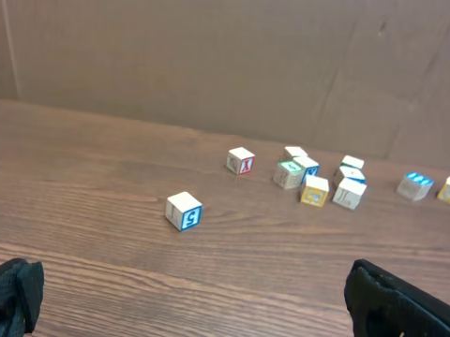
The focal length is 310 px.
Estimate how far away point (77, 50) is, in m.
0.62
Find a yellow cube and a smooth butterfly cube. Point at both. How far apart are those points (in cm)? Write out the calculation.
Yellow cube: pixel (316, 187), depth ≈ 41.9 cm
Smooth butterfly cube: pixel (183, 206), depth ≈ 34.9 cm
Offset across the image ≈ 18.5 cm
Depth offset = 41.9 - 34.9 = 7.0 cm
Straight-line distance = sqrt(offset across the image^2 + depth offset^2) = sqrt(18.5^2 + 7.0^2) = 19.8 cm
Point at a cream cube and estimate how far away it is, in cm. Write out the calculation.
Position in the image: (241, 158)
Edge pixels: (228, 158), (253, 164)
Size in the image = sqrt((253 - 228)^2 + (164 - 158)^2) = 26 px
Real size ≈ 4.0 cm
Distance = focal length * real size / size in the image = 310 * 4.0 / 26 = 47.7 cm
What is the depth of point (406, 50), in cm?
50.6
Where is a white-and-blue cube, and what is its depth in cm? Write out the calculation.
Position in the image: (416, 183)
Edge pixels: (408, 198), (421, 174)
Size in the image = sqrt((421 - 408)^2 + (198 - 174)^2) = 27 px
Real size ≈ 4.3 cm
Distance = focal length * real size / size in the image = 310 * 4.3 / 27 = 49.4 cm
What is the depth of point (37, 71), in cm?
66.7
